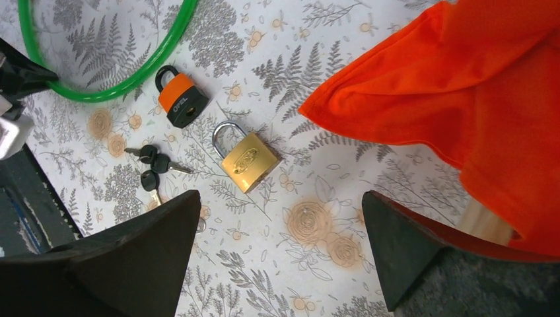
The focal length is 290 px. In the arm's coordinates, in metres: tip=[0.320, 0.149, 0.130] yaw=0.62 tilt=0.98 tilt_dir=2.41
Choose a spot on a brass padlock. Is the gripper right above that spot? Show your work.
Brass padlock: at (249, 162)
Where the gripper would land: (323, 190)
Offset right in the picture: about -0.068 m
Offset up in the picture: about 0.027 m
Picture right, in the arm's axes = (cos(yaw), sin(yaw)) = (cos(0.62), sin(0.62)) = (0.814, 0.581)
Picture up, in the arm's axes = (-sin(yaw), cos(yaw)) = (-0.581, 0.814)
Move = offset right * picture right + offset up * picture up = -0.068 * (0.814, 0.581) + 0.027 * (-0.581, 0.814) = (-0.071, -0.018) m
New position = tip + move = (0.320, 0.149) + (-0.071, -0.018) = (0.249, 0.131) m
Length of the move = sqrt((-0.071)^2 + (-0.018)^2) = 0.073 m
Lined up (within 0.02 m)? 0.073 >= 0.02, so no
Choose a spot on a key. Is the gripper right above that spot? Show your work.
Key: at (148, 177)
Where the gripper would land: (323, 190)
Offset right in the picture: about -0.199 m
Offset up in the picture: about 0.013 m
Picture right, in the arm's axes = (cos(yaw), sin(yaw)) = (cos(0.62), sin(0.62)) = (0.814, 0.581)
Picture up, in the arm's axes = (-sin(yaw), cos(yaw)) = (-0.581, 0.814)
Move = offset right * picture right + offset up * picture up = -0.199 * (0.814, 0.581) + 0.013 * (-0.581, 0.814) = (-0.170, -0.105) m
New position = tip + move = (0.320, 0.149) + (-0.170, -0.105) = (0.150, 0.044) m
Length of the move = sqrt((-0.170)^2 + (-0.105)^2) = 0.200 m
Lined up (within 0.02 m)? 0.200 >= 0.02, so no
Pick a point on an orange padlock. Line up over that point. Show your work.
Orange padlock: at (183, 102)
Where the gripper would land: (323, 190)
Offset right in the picture: about -0.138 m
Offset up in the picture: about 0.090 m
Picture right, in the arm's axes = (cos(yaw), sin(yaw)) = (cos(0.62), sin(0.62)) = (0.814, 0.581)
Picture up, in the arm's axes = (-sin(yaw), cos(yaw)) = (-0.581, 0.814)
Move = offset right * picture right + offset up * picture up = -0.138 * (0.814, 0.581) + 0.090 * (-0.581, 0.814) = (-0.165, -0.007) m
New position = tip + move = (0.320, 0.149) + (-0.165, -0.007) = (0.155, 0.142) m
Length of the move = sqrt((-0.165)^2 + (-0.007)^2) = 0.165 m
Lined up before moving (within 0.02 m)? 0.165 >= 0.02, so no
